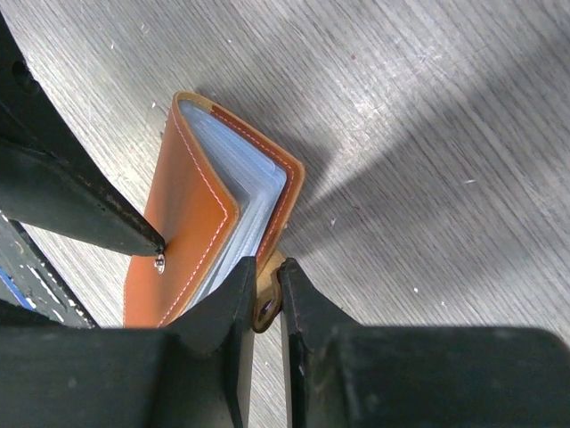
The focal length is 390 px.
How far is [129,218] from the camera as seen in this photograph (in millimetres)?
137

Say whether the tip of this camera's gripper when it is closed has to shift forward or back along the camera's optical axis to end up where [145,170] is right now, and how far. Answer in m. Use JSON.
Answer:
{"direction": "forward", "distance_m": 0.056}

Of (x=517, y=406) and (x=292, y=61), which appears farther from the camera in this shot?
(x=292, y=61)

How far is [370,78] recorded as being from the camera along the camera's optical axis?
0.14 m

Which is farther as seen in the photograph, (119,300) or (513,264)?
(119,300)

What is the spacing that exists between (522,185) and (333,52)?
0.08m

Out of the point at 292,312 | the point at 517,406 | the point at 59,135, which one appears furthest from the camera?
the point at 59,135

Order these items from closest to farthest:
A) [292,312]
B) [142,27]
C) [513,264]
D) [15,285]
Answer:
[292,312] < [513,264] < [142,27] < [15,285]

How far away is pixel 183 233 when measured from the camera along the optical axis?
142 mm

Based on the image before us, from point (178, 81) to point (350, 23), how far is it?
0.08 m

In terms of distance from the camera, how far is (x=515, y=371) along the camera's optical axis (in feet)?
0.10

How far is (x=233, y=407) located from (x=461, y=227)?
0.11 meters

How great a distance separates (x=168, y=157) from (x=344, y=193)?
0.243 feet

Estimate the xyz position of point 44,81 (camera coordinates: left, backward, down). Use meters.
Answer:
(0.136, -0.214, -0.075)

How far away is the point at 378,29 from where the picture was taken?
0.13 metres

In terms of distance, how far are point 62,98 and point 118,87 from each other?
0.151ft

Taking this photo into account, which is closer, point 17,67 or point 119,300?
point 17,67

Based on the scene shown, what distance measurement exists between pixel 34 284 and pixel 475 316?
317 millimetres

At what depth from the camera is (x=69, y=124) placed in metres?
0.22

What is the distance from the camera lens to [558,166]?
126 mm

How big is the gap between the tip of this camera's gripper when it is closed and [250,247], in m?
0.01

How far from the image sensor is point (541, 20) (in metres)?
0.12

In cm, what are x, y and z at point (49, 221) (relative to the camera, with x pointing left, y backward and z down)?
(8.7, -13.9, 0.3)

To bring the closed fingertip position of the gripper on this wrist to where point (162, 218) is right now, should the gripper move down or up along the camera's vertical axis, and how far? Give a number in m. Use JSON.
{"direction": "up", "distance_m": 0.018}

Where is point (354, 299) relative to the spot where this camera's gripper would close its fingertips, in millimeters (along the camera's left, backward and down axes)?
(-39, -29, 19)

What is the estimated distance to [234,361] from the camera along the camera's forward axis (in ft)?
0.24

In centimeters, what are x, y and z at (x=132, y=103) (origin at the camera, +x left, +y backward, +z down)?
(7.7, -19.2, -5.5)
